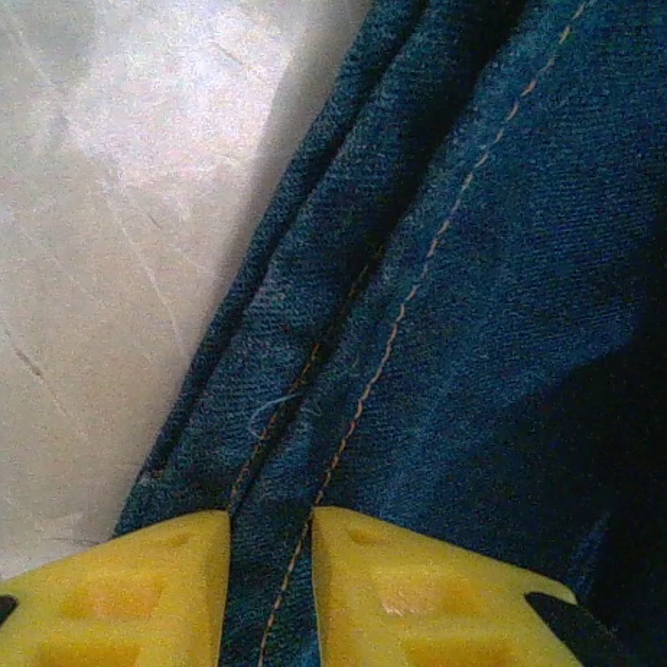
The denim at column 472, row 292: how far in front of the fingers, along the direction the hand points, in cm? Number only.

1.2

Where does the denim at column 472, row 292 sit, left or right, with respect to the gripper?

right

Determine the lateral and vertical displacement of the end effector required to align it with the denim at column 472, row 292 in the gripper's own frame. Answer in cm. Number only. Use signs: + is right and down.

3.1, -3.8

